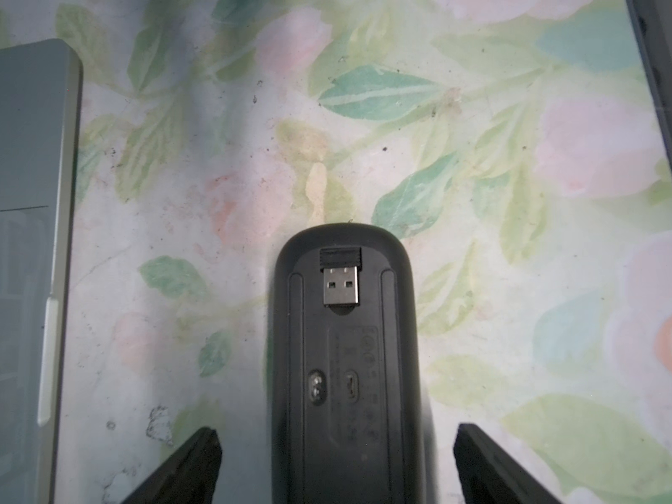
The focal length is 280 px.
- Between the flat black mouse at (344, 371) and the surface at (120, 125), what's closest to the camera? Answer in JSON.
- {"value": "flat black mouse at (344, 371)"}
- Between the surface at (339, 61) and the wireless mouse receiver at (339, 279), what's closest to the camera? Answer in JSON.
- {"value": "wireless mouse receiver at (339, 279)"}
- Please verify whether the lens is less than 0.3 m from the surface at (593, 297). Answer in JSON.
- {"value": true}
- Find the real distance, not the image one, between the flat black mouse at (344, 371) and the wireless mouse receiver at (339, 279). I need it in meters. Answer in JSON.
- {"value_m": 0.028}
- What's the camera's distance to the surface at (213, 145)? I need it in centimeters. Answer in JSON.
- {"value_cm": 14.0}
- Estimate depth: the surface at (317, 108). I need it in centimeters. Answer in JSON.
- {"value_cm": 13.7}
